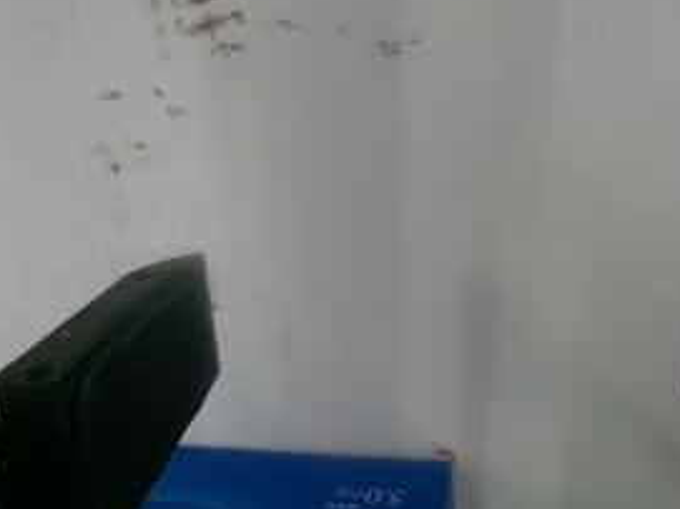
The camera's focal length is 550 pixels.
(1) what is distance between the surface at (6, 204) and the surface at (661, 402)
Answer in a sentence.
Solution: The distance separating the surface at (6, 204) and the surface at (661, 402) is roughly 0.32 metres.
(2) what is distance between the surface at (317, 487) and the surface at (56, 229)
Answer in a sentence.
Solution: The distance separating the surface at (317, 487) and the surface at (56, 229) is roughly 0.18 metres.
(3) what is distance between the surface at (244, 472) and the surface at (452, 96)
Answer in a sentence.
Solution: The distance separating the surface at (244, 472) and the surface at (452, 96) is roughly 0.20 metres.
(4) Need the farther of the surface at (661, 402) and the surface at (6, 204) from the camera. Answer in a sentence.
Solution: Looking at the surface at (661, 402) and the surface at (6, 204), the one further back is the surface at (6, 204).
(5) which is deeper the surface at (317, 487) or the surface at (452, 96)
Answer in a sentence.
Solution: Ranking the surface at (317, 487) and the surface at (452, 96) by depth, the farther comes out as the surface at (317, 487).
